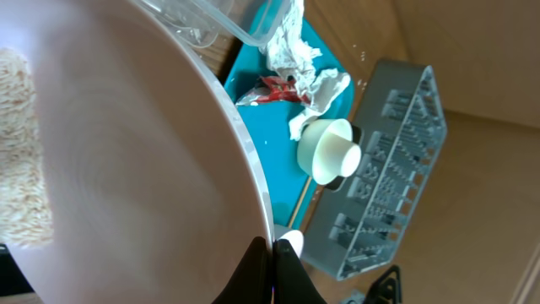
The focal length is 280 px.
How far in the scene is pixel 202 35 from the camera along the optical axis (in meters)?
0.287

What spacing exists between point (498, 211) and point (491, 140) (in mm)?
253

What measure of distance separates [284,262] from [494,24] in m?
0.677

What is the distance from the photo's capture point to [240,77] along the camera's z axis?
1.115 feet

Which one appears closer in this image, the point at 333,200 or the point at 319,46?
the point at 319,46

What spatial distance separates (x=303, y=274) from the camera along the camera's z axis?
0.067 meters

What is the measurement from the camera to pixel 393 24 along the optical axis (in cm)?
61.0

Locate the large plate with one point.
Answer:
(126, 152)

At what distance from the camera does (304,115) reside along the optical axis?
1.345ft

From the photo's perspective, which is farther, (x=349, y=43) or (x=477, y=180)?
(x=477, y=180)

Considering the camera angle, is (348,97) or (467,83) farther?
(467,83)

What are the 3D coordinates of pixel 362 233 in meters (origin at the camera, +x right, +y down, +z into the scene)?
(0.287, 0.252, 0.854)

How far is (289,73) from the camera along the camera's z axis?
345 millimetres

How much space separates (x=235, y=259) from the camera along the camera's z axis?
0.370 ft

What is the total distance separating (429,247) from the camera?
1.037m

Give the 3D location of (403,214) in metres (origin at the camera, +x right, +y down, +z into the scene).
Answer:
(0.472, 0.217, 0.965)

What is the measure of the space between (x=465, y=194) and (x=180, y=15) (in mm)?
1135

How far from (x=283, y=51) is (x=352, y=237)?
1.305 ft
